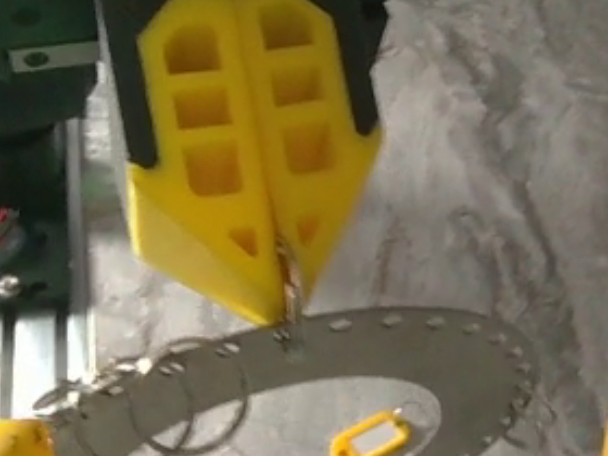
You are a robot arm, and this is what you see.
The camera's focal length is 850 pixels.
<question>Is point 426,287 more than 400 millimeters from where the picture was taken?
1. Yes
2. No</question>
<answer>1</answer>
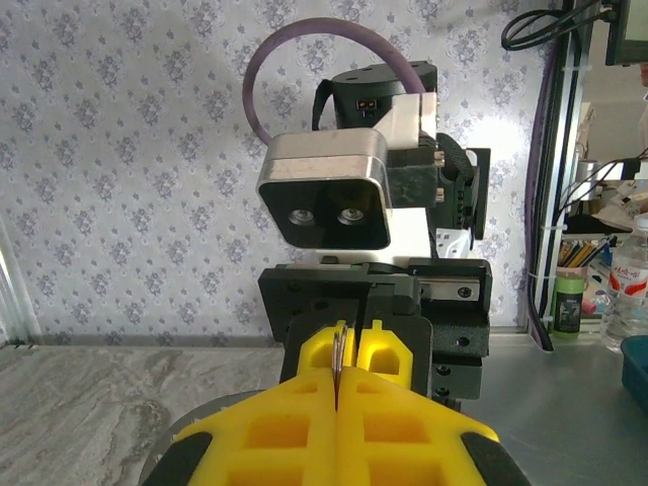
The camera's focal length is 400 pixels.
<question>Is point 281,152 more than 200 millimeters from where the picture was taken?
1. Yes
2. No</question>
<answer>2</answer>
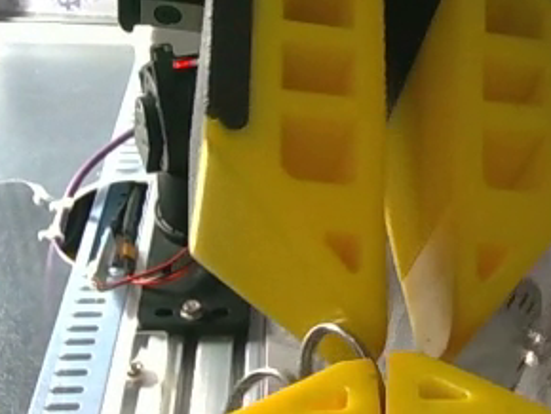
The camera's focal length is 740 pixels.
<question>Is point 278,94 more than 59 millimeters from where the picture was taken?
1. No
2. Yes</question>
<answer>2</answer>
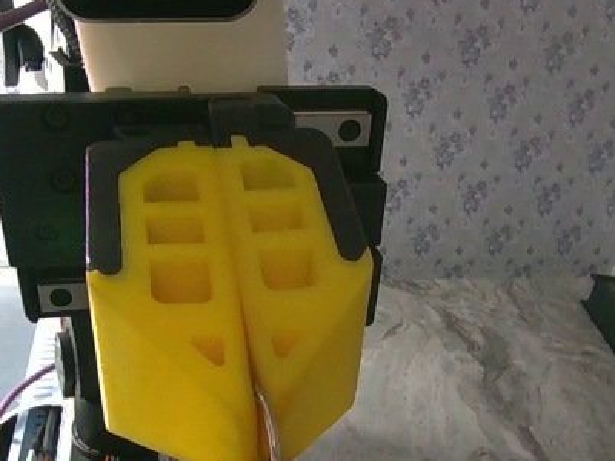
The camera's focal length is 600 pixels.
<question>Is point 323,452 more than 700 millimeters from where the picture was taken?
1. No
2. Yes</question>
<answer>1</answer>
